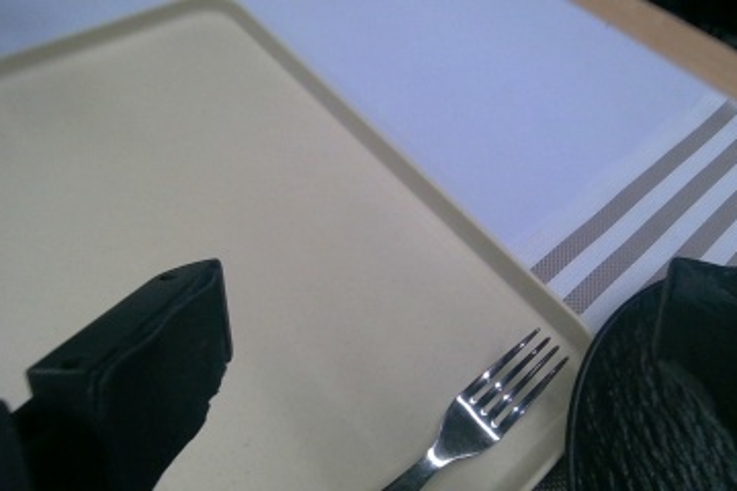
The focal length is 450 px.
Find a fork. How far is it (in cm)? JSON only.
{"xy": [478, 420], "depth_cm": 19.2}
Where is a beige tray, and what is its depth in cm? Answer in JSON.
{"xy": [168, 152], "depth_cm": 25.8}
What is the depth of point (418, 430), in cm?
18.9
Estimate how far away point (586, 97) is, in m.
0.308
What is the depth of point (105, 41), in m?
0.304
